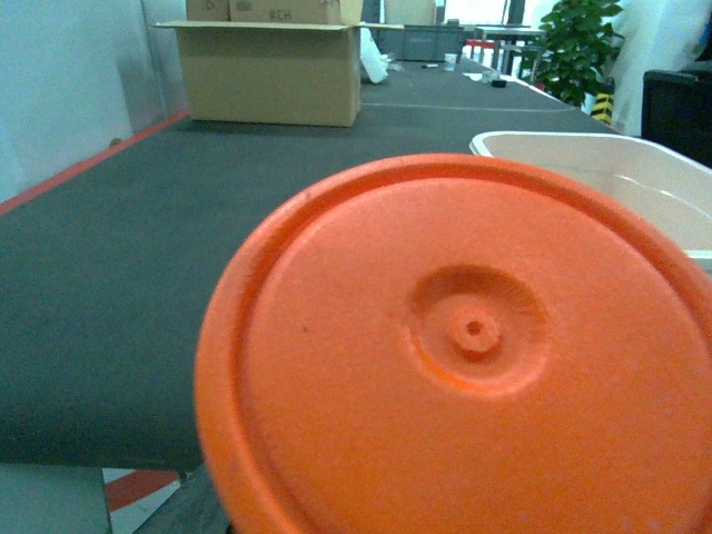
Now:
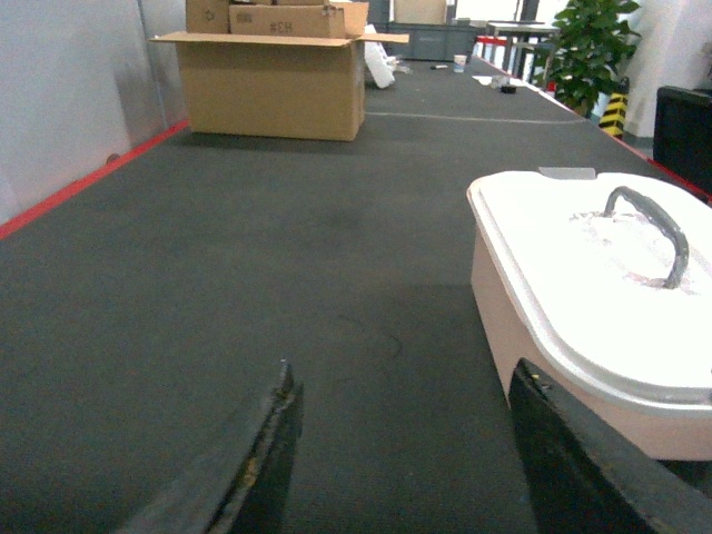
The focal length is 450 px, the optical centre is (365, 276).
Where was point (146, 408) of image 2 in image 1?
[168, 343]
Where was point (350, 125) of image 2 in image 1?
[348, 110]
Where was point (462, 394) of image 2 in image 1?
hidden
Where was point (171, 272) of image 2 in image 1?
[183, 234]
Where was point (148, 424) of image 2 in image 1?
[172, 356]
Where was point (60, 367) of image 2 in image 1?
[81, 312]
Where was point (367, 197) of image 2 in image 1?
hidden
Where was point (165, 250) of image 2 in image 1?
[174, 217]
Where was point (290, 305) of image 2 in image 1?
hidden
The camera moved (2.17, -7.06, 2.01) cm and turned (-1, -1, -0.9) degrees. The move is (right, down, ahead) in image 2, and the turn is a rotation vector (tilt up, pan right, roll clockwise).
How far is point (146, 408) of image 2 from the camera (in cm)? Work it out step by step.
Same point in image 1: (168, 343)
Lens distortion: small
With the camera's turn undone = (168, 343) rotated by (1, 1, 0.9) degrees = (177, 332)
Parallax in y = 332 - 408 = -76 px
Pixels from centre = 332 - 276 = 56 px
Depth = (focal length * move down - pixels from centre * move ahead) / parallax = (450 * (-7.06) - 56 * 2.01) / (-76) = (-3177 - 112.56) / (-76) = -3289.56 / (-76) = 43.3 cm
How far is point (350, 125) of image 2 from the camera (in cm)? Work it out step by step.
Same point in image 1: (348, 110)
Lens distortion: small
With the camera's turn undone = (348, 110) rotated by (1, 1, 0.9) degrees = (358, 101)
Parallax in y = 101 - 125 = -24 px
Pixels from centre = 101 - 276 = -175 px
Depth = (focal length * move down - pixels from centre * move ahead) / parallax = (450 * (-7.06) - (-175) * 2.01) / (-24) = (-3177 - (-351.75)) / (-24) = -2825.25 / (-24) = 117.7 cm
